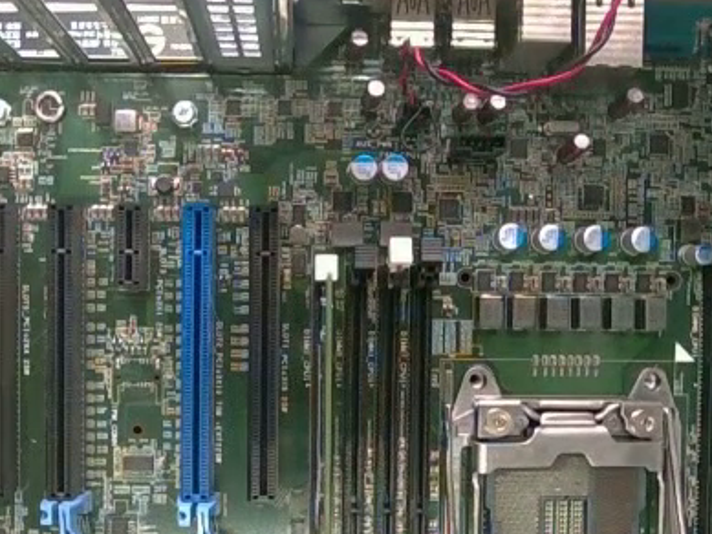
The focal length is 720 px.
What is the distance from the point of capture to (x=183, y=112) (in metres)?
0.227

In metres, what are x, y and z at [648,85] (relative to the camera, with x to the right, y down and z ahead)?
(0.094, -0.058, 0.243)

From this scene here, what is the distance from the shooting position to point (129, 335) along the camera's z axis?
22.3 cm

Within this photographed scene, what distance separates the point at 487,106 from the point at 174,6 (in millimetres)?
98

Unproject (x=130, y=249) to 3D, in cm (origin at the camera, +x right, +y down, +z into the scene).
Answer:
(-6.8, -0.5, 21.5)

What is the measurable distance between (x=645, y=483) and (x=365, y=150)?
139 millimetres

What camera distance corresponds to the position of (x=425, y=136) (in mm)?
235

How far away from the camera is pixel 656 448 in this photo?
22.7 centimetres

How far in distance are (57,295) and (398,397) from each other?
0.111m

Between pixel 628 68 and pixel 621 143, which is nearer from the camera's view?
pixel 628 68

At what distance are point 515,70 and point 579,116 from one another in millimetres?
26

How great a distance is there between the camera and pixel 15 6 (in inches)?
7.16

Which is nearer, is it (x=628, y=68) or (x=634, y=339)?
(x=628, y=68)

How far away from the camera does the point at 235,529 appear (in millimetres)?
221

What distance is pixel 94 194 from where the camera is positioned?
225 mm

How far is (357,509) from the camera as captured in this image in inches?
8.80

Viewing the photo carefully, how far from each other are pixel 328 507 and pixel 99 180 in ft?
0.415

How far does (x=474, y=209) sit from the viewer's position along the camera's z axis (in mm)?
235

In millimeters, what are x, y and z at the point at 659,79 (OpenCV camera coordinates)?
(97, -60, 243)

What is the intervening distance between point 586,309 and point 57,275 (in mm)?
163
